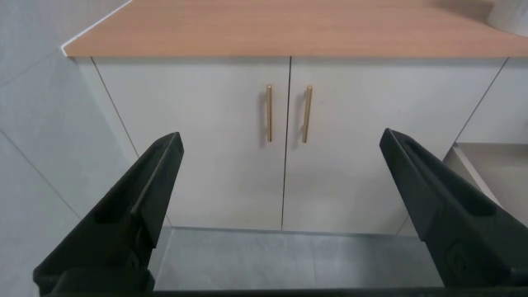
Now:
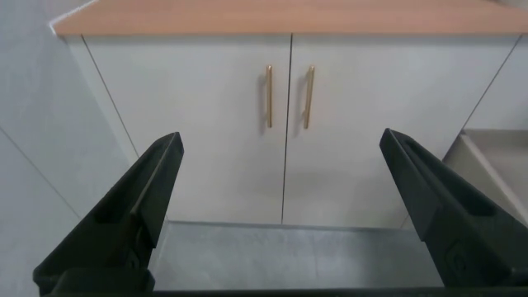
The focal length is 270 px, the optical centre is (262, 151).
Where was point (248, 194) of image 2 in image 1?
[249, 201]
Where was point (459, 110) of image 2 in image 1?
[452, 125]
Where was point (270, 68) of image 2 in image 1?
[270, 87]
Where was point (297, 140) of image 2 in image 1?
[296, 152]
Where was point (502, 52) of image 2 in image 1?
[490, 72]
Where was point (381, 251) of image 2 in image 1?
[378, 255]
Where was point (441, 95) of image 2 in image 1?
[434, 111]
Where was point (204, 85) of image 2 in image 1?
[207, 101]
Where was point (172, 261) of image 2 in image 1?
[175, 266]
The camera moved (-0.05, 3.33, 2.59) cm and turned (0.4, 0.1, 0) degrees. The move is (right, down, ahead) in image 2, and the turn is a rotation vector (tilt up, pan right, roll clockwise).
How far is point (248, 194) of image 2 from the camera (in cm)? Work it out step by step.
Match in image 1: (249, 201)
Lens distortion: small
Corrected for the turn = (249, 201) rotated by (-0.4, -0.1, 0) degrees = (249, 203)
Parallax in y = 203 - 194 = 9 px, too small to triangulate
Estimated depth: about 81.3 cm
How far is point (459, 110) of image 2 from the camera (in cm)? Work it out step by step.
Match in image 1: (452, 125)
Lens distortion: small
Corrected for the turn = (452, 125) rotated by (-0.4, -0.1, 0) degrees = (451, 127)
Parallax in y = 127 - 110 = 17 px
Pixels from centre = 127 - 151 = -24 px
Depth = (focal length * move down - pixels from centre * move ahead) / parallax = (270 * 3.33 - (-24) * 2.59) / 17 = (899.1 - (-62.16)) / 17 = 961.26 / 17 = 56.5 cm
